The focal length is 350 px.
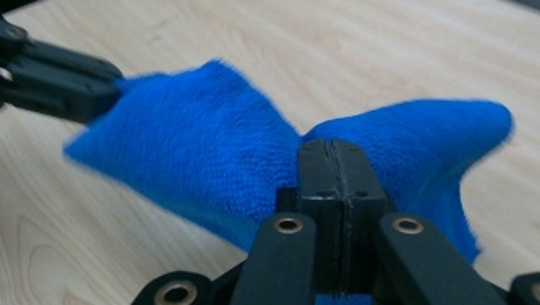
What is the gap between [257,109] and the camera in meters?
0.146

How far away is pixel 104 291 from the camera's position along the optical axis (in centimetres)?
21.3

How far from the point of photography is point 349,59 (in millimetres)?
320

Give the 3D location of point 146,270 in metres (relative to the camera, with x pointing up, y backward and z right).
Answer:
(-0.070, -0.217, -0.073)

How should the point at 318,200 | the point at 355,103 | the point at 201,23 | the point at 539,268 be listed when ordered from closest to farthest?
1. the point at 318,200
2. the point at 539,268
3. the point at 355,103
4. the point at 201,23

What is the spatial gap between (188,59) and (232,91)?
8.28 inches

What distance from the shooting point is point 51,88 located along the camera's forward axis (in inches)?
6.08

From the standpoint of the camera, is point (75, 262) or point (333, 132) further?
point (75, 262)

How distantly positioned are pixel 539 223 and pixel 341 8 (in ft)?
0.899

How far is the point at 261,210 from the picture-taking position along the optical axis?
4.29 inches

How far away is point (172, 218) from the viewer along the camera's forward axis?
0.238 meters

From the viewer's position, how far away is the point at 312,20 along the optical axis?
1.192ft

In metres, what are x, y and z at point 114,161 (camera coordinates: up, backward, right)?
(-0.003, -0.147, -0.062)

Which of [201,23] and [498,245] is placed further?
[201,23]

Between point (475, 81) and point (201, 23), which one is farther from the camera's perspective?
point (201, 23)

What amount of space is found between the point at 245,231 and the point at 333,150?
44mm

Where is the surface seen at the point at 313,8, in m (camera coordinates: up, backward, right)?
(0.156, -0.376, 0.048)

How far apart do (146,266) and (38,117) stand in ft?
0.587

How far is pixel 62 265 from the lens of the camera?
22.6cm

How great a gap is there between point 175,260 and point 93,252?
53 mm

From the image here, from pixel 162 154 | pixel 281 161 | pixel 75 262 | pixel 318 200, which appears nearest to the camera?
pixel 318 200

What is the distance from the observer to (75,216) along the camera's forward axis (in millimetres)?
246

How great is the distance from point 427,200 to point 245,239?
77mm
